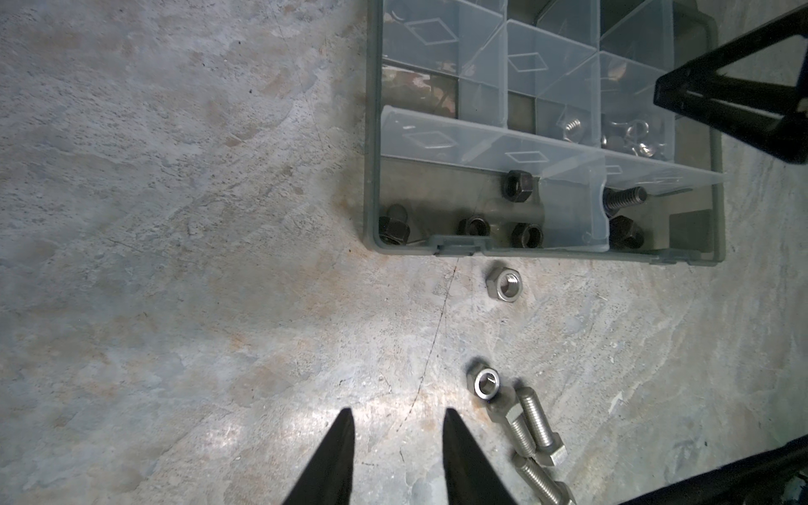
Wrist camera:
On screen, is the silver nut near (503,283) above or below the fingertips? above
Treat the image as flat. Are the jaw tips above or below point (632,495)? above
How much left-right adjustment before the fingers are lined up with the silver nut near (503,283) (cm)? right: 8
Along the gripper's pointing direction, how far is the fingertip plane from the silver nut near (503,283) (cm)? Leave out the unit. 13
